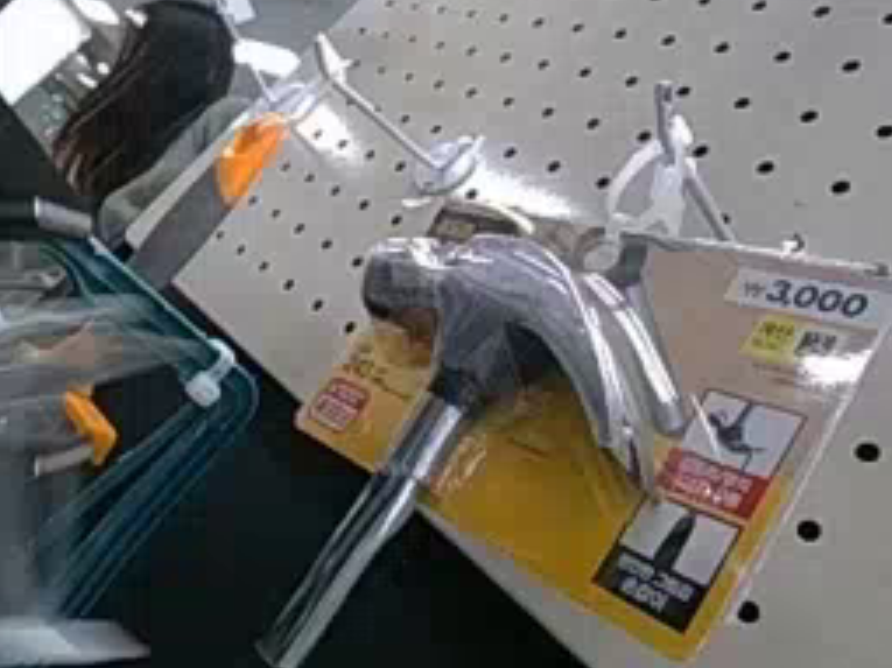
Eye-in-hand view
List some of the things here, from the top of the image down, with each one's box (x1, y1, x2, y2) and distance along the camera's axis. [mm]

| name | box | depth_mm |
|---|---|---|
| white pegboard hook | [315, 35, 483, 196] | 393 |
| white pegboard hook | [584, 80, 735, 269] | 210 |
| white pegboard hook | [185, 339, 238, 409] | 214 |

